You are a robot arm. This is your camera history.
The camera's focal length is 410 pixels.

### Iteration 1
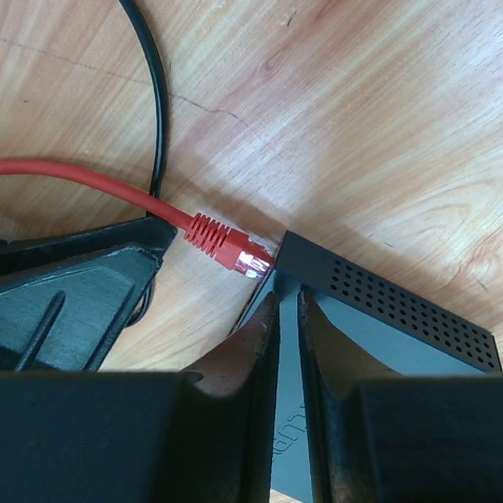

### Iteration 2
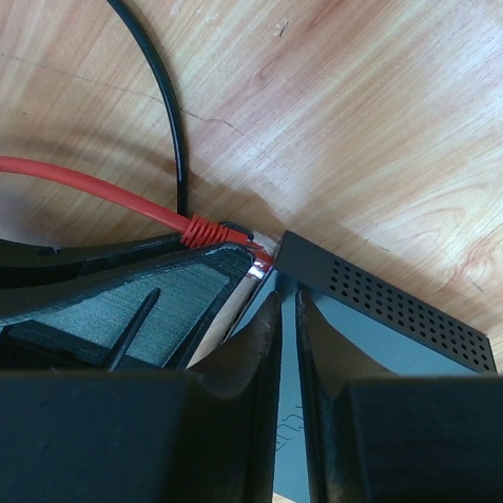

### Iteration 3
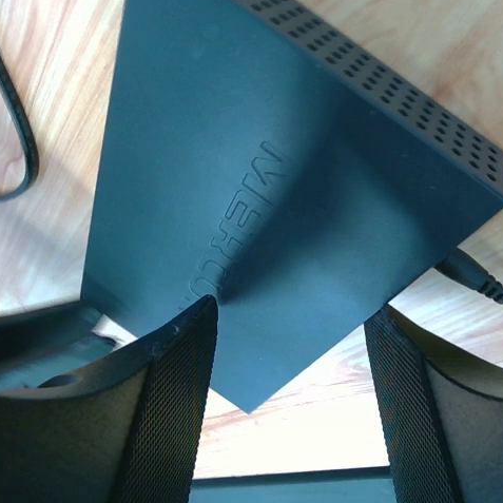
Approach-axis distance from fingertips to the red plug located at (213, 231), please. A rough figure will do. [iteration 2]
1 inch
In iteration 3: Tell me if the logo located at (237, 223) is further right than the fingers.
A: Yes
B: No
B
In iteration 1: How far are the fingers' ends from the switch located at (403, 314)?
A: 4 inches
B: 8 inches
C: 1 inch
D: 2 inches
D
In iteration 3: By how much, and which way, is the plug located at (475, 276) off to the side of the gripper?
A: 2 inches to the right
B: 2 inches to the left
A
